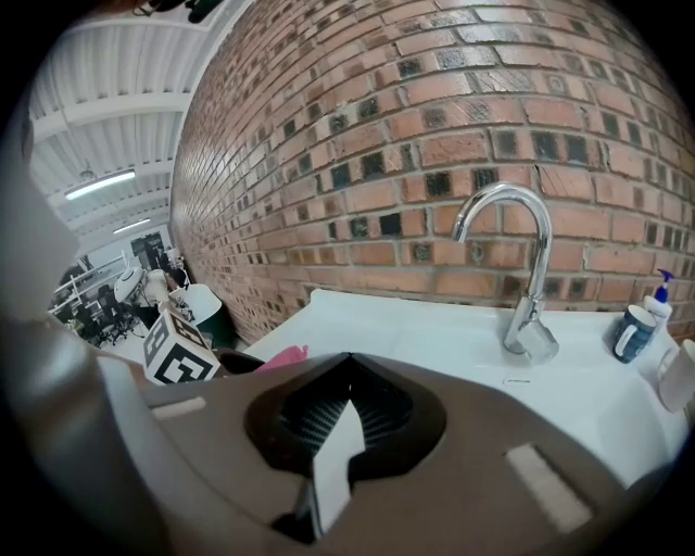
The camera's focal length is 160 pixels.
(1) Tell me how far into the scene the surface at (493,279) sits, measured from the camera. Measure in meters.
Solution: 0.246 m
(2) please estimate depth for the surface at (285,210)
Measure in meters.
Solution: 0.465 m
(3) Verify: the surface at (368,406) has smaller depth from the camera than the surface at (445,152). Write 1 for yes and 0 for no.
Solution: 1
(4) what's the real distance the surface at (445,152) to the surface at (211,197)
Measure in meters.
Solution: 1.208 m
